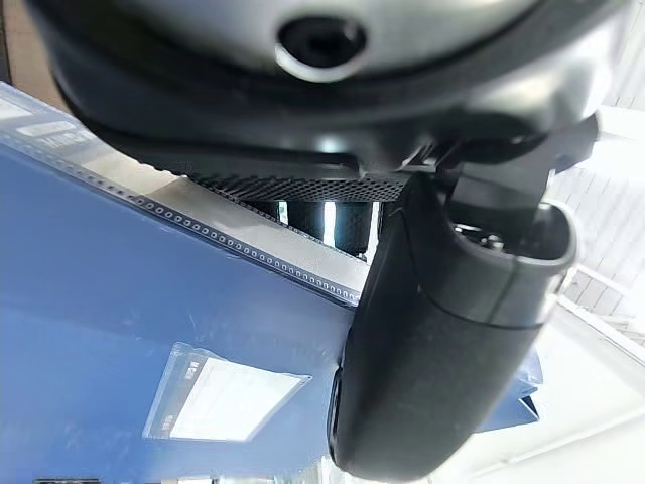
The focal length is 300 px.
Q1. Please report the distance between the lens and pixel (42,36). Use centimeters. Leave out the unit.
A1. 4.4

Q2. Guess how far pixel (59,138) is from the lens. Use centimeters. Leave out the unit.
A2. 8.5

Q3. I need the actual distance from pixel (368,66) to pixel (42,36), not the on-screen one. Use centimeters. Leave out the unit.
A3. 4.8

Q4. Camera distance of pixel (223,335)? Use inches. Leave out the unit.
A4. 4.5

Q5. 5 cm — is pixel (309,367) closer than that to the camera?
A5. no

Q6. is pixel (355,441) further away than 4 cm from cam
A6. yes

